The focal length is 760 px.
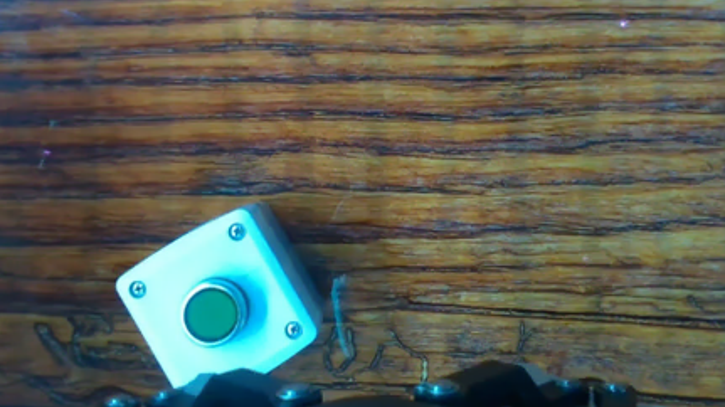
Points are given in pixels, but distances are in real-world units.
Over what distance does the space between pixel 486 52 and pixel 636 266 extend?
0.144m

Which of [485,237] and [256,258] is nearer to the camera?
[256,258]

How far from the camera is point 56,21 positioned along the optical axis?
418mm

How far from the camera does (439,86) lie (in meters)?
0.417

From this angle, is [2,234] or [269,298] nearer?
[269,298]

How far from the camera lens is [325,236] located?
1.386ft

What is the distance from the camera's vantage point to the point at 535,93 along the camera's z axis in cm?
41.6

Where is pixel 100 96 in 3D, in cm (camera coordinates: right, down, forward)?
(-14.4, -5.9, 42.0)

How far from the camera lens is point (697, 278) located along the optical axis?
418 mm

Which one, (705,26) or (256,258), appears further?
(705,26)

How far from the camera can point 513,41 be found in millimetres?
415

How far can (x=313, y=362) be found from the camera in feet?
1.397

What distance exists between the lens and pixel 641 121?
16.35 inches

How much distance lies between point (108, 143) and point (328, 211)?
4.98 inches

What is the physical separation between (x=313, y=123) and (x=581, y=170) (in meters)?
0.150

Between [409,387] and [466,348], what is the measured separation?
0.038m

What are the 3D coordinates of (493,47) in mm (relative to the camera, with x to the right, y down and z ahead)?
(73, -86, 415)

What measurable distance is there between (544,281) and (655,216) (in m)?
0.071

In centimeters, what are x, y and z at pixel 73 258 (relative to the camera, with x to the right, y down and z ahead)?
(-15.9, 3.0, 42.5)

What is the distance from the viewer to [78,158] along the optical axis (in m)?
0.422

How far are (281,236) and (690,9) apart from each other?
0.256 m
